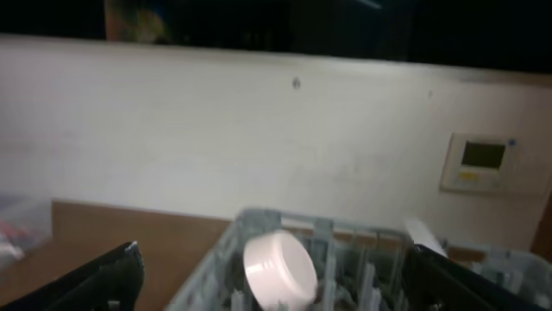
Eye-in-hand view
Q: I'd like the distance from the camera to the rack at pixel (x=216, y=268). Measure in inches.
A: 15.0 in
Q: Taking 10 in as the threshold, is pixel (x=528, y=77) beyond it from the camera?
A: Yes
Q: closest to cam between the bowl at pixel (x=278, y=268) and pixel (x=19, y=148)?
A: The bowl at pixel (x=278, y=268)
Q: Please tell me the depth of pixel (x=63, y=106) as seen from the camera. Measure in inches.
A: 25.6 in
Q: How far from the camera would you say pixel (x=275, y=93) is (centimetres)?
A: 60.3 cm
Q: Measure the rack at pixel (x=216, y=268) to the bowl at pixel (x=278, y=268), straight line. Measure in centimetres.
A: 9.5 cm
